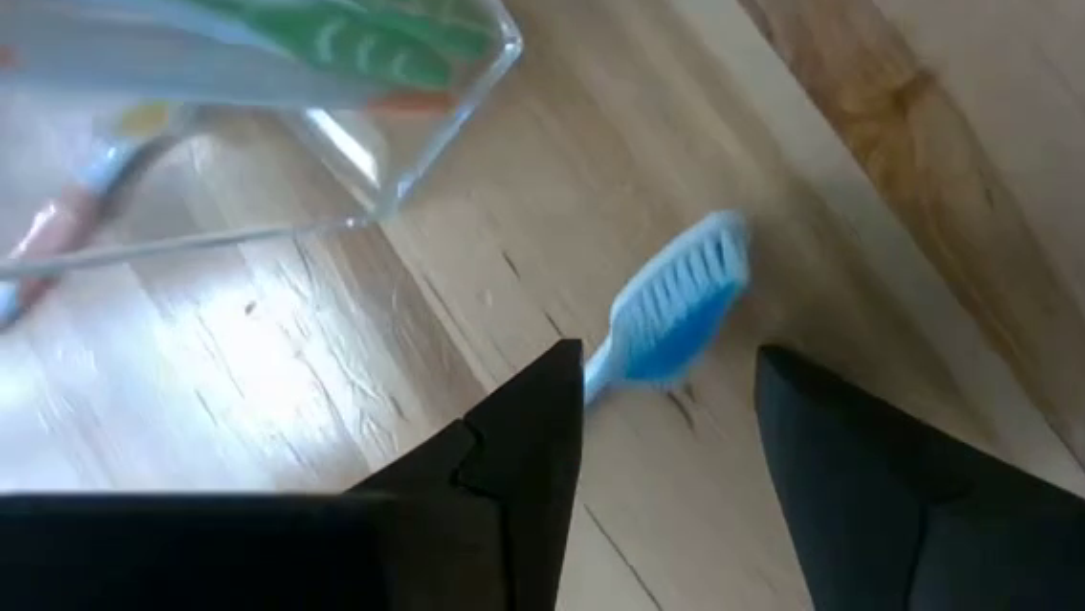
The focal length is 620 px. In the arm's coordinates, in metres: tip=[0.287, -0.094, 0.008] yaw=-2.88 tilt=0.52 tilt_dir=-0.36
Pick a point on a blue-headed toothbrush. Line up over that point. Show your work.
Blue-headed toothbrush: pixel (668, 305)
Where the gripper would land: (673, 379)
Gap right in the picture ~ 0.000 m
Gap up in the picture ~ 0.013 m
Picture right, in the arm's axes = (cos(yaw), sin(yaw)) = (cos(-2.88), sin(-2.88)) = (-0.966, -0.259)
Picture up, in the arm's axes = (-sin(yaw), cos(yaw)) = (0.259, -0.966)
Move = gap right * picture right + gap up * picture up = 0.000 * (-0.966, -0.259) + 0.013 * (0.259, -0.966) = (0.003, -0.013) m
New position = tip + move = (0.287, -0.094) + (0.003, -0.013) = (0.290, -0.107) m
Distance to move = sqrt(0.003**2 + (-0.013)**2) = 0.013 m
Already lined up (within 0.02 m)? 0.013 < 0.02, so yes
